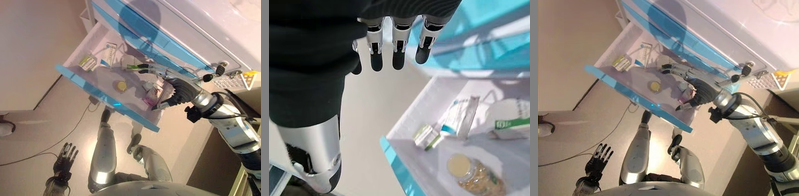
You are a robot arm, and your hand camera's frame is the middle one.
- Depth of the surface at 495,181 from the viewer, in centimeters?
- 24.2 cm
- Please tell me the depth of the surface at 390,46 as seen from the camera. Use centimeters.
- 68.2 cm
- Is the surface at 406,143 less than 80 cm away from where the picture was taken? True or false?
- true
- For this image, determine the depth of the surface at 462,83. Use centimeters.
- 47.1 cm
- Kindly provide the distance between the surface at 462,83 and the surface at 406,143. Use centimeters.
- 25.3 cm
